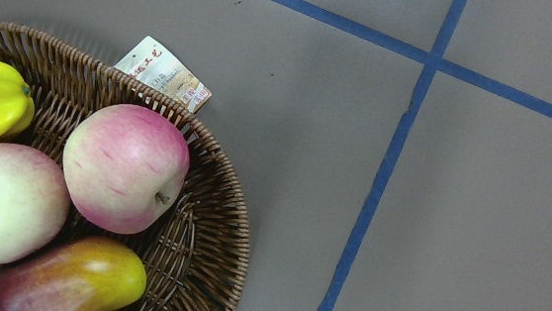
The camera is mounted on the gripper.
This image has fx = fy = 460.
Question: Calculate the distance from the apple near (127,156) to the paper tag near (148,62). Measure in m.
Answer: about 0.110 metres

Question: I'd like to know the width of the apple near (127,156). Measure in m.
Answer: about 0.079 metres

Question: I'm trying to tell which is farther from the camera, the apple near (127,156) or the basket near (194,249).
Answer: the basket

